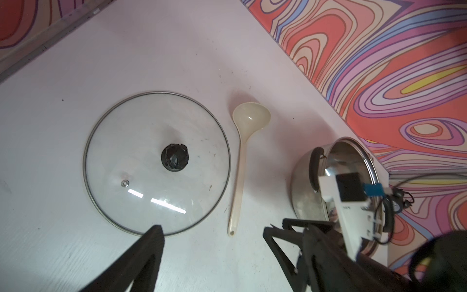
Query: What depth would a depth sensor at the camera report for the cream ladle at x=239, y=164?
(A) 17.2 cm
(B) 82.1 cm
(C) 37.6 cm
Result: C
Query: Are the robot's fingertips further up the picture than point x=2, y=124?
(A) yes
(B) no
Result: B
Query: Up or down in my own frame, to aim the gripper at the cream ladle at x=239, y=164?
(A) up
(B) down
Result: B
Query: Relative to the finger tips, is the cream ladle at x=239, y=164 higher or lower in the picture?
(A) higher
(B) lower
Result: A
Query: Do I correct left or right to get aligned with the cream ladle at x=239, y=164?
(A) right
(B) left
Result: A
